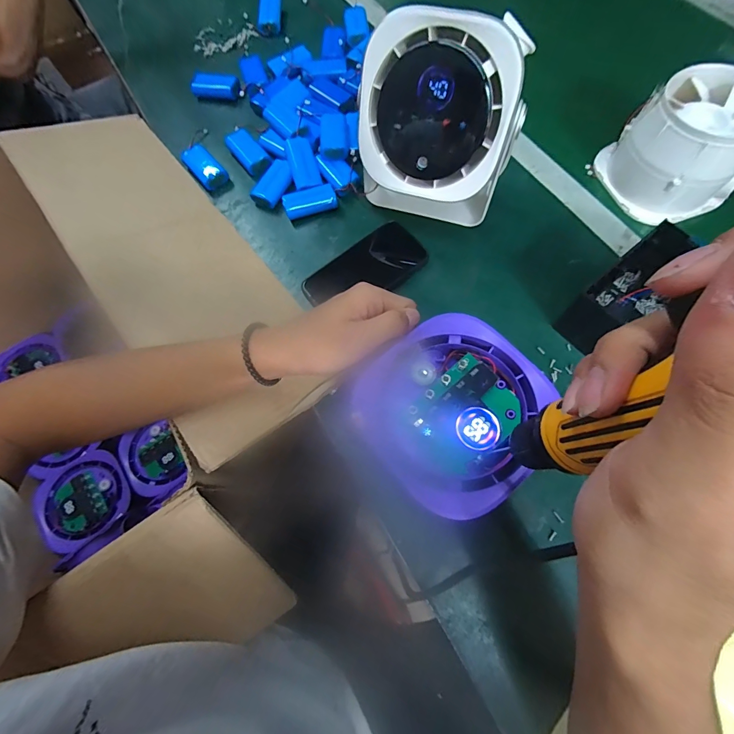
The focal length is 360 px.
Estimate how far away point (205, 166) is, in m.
0.49
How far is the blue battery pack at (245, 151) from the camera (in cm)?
50.0
